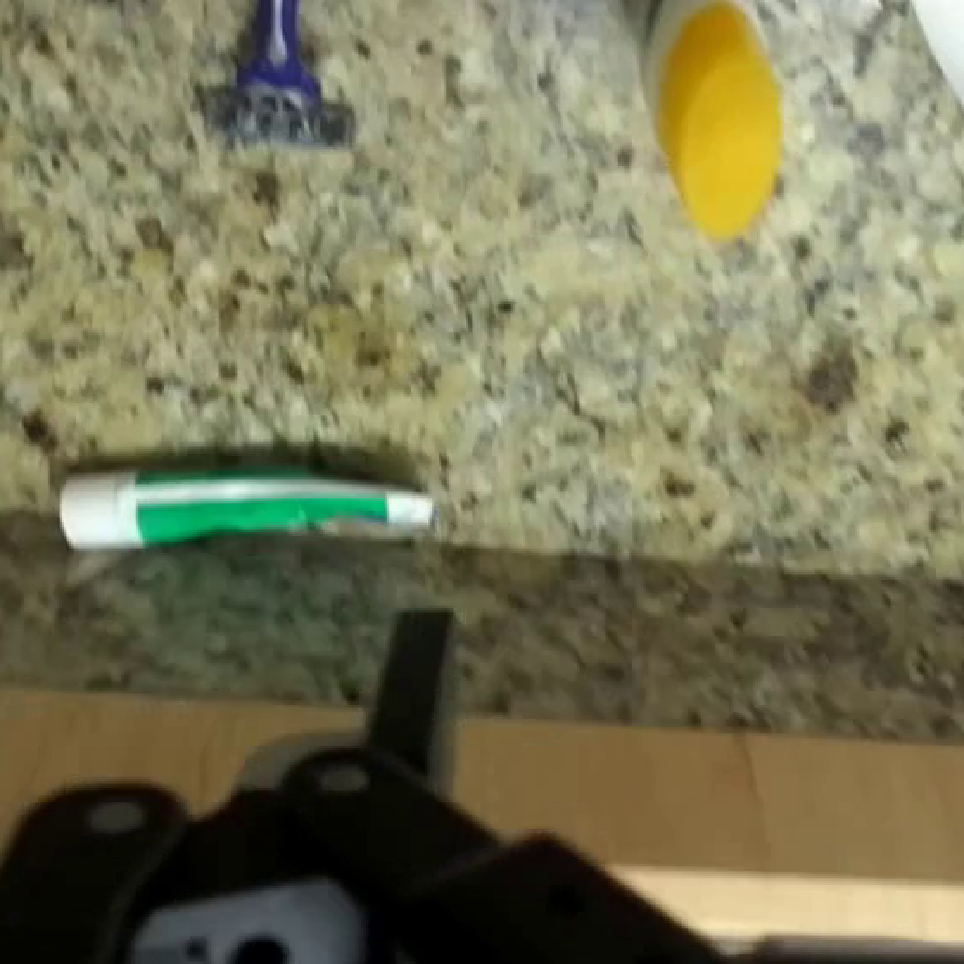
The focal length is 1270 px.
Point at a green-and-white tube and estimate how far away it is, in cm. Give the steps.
Position in the image: (247, 508)
Edges: (59, 514), (426, 492)
Apparent size = sqrt((426 - 59)^2 + (514 - 492)^2) = 368 px
Actual size ≈ 11.6 cm
Depth = focal length * actual size / apparent size = 1270 * 11.6 / 368 = 40.0 cm
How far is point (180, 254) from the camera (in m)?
0.373
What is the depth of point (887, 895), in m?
0.345
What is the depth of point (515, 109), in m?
0.349
